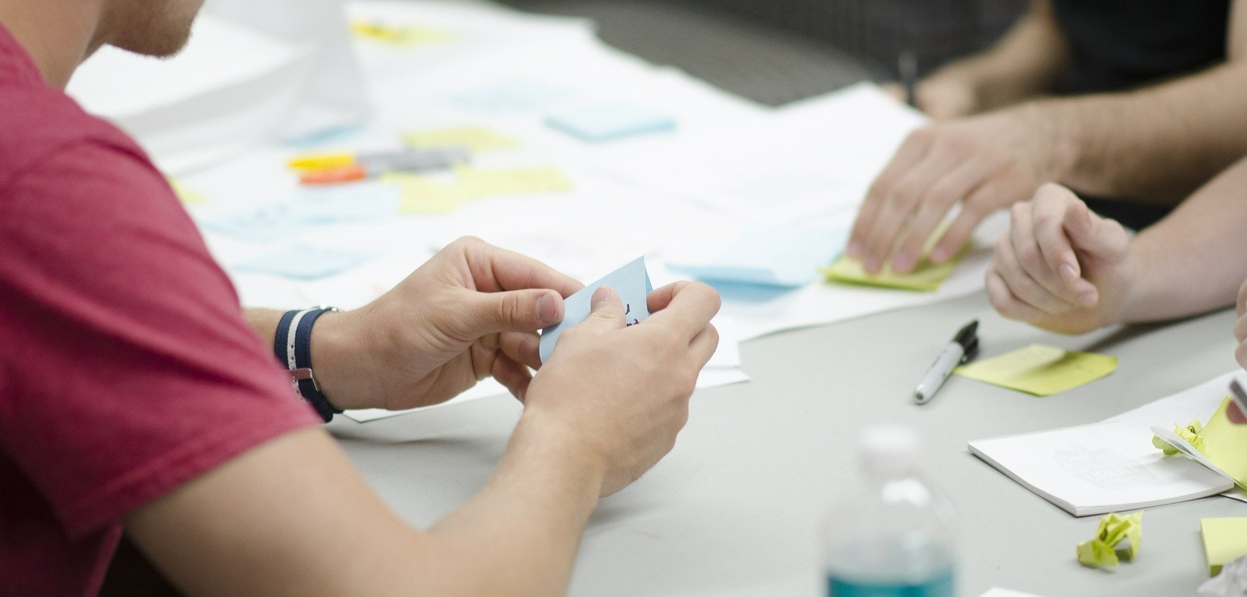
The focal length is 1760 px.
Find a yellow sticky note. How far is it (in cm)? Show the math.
Position in the image: (1040, 369)
Endpoints: (953, 372), (1116, 366)
Apparent span = sqrt((1116 - 953)^2 + (372 - 366)^2) = 163 px
Physical span ≈ 9.0 cm
Depth = focal length * physical span / apparent span = 1760 * 9.0 / 163 = 97.2 cm
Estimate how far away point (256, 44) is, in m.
1.429
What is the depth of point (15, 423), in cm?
72.1
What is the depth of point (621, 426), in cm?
82.4
